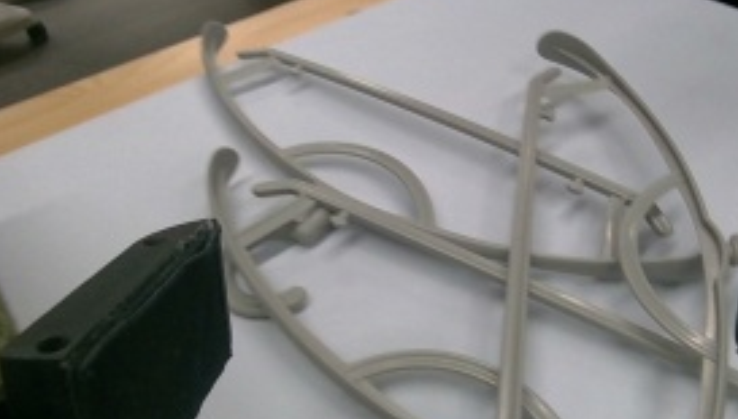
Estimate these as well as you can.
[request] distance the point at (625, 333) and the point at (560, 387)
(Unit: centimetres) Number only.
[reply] 4.5
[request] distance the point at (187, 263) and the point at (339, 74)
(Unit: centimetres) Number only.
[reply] 37.1
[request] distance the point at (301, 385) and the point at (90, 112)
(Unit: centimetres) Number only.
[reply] 30.7
